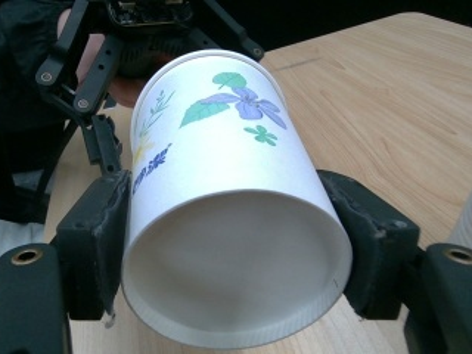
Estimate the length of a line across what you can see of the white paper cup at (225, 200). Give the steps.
True size ≈ 4.8 cm
Opposite edges: (126, 246), (310, 161)
Apparent size = sqrt((310 - 126)^2 + (246 - 161)^2) = 203 px
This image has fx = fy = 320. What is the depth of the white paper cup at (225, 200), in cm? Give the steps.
Depth = focal length * true size / apparent size = 320 * 4.8 / 203 = 7.6 cm
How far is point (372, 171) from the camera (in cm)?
28.7
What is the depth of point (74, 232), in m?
0.07
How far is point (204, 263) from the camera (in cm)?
7.4
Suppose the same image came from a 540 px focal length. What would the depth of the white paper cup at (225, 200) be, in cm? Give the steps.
Depth = focal length * true size / apparent size = 540 * 4.8 / 203 = 12.8 cm
